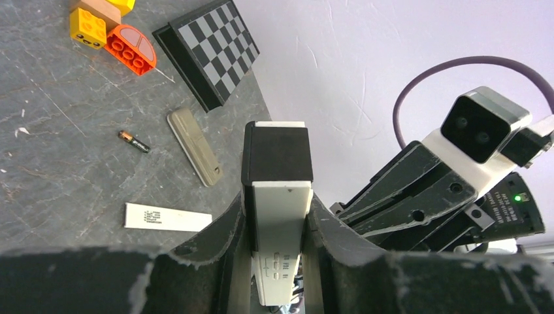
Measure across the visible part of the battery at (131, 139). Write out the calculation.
Physical size ≈ 4.2 cm
Edge pixels: (119, 132), (149, 151)
Size in pixels = √((149 - 119)² + (151 - 132)²) = 36 px
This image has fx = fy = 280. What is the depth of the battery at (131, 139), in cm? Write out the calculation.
Distance = focal length × physical size / size in pixels = 280 × 4.2 / 36 = 32.7 cm
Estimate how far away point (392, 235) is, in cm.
20.2
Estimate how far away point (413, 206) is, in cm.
18.9
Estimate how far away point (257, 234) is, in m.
0.111
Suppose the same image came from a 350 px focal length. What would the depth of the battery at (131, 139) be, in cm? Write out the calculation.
Distance = focal length × physical size / size in pixels = 350 × 4.2 / 36 = 40.8 cm
